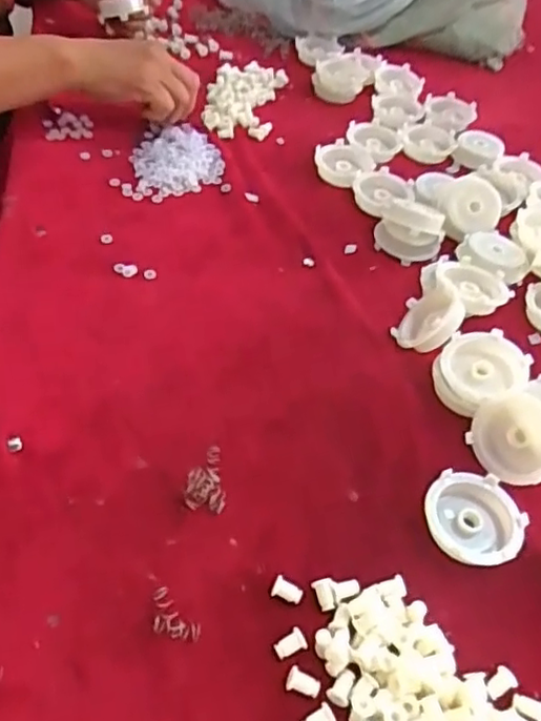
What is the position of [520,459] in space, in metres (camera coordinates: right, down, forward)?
(0.162, 0.064, 0.441)

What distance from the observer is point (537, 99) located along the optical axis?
0.779 metres

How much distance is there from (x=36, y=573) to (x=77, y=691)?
6.8 cm

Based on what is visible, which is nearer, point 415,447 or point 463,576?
point 463,576

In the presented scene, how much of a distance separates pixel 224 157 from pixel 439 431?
35.0 cm

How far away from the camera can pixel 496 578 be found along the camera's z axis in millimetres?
397

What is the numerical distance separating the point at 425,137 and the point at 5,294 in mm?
465

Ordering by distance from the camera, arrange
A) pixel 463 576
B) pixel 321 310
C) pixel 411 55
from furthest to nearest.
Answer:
pixel 411 55, pixel 321 310, pixel 463 576

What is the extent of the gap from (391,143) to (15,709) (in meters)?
0.587

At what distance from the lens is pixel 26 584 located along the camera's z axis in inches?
14.35

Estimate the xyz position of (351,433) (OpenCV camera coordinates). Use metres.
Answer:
(0.055, 0.050, 0.460)

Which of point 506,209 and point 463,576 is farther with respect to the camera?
point 506,209

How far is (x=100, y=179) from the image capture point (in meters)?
0.602

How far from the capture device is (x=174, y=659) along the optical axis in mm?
346

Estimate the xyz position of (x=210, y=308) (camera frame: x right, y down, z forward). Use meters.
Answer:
(-0.046, -0.040, 0.502)

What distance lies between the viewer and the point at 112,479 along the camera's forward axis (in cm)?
41.0

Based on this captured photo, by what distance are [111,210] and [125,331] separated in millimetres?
156

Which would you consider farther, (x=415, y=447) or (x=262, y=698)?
(x=415, y=447)

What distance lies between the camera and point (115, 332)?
477 millimetres

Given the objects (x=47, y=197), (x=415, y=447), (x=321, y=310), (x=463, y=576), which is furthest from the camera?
(x=47, y=197)

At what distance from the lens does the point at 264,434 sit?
0.442 meters

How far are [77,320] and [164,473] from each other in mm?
143

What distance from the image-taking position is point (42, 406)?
17.15 inches
